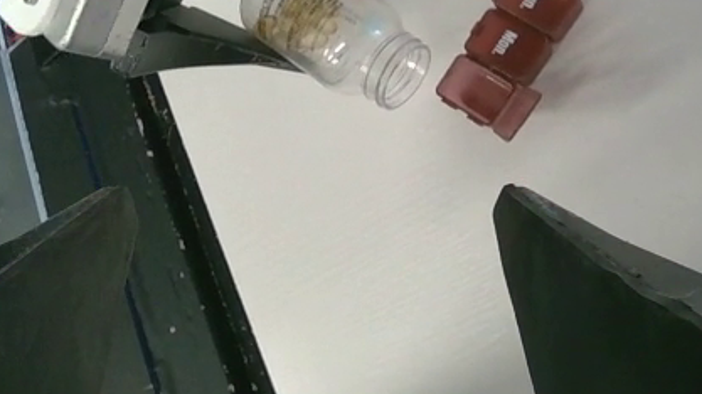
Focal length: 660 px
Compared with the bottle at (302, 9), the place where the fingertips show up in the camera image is lower.
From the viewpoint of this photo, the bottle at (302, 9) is 31 cm away.
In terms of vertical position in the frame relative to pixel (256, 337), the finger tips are further up.
